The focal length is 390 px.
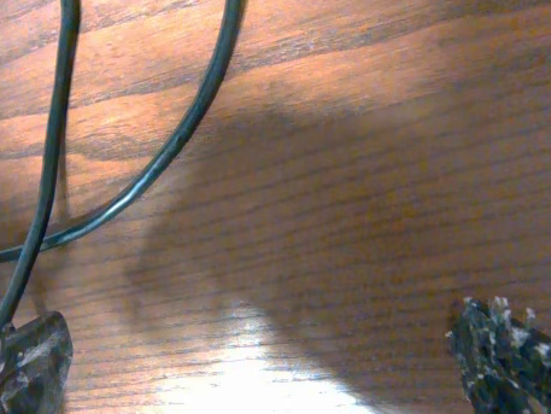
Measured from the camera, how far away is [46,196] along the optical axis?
0.128 metres

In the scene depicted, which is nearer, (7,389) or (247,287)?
(7,389)

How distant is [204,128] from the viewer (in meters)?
0.116

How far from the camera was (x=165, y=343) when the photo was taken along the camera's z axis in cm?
11.9

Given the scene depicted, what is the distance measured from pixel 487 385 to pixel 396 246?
0.118ft

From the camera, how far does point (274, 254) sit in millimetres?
111

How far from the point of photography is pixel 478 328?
0.089 meters

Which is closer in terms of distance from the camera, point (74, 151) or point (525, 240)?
point (525, 240)

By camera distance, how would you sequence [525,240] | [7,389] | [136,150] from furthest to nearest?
[136,150] → [525,240] → [7,389]

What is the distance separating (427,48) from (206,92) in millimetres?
61

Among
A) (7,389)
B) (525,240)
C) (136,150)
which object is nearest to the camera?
(7,389)

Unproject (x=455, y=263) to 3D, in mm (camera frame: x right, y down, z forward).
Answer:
(45, 14, 99)

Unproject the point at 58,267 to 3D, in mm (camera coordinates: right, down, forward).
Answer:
(-74, 20, 129)

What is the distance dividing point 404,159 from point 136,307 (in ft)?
0.297

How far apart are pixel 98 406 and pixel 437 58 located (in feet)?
0.474

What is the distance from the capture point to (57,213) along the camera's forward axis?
12.9 centimetres

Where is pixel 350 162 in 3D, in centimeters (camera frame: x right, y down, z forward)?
(2.0, -1.2, 10.6)

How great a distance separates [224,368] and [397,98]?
0.089 meters

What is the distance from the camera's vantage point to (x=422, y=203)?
10.1 cm

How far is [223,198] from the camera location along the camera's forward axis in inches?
4.51

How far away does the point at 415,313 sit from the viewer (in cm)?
10.2

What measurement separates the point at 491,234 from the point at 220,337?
78 mm

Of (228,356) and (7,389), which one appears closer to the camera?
(7,389)
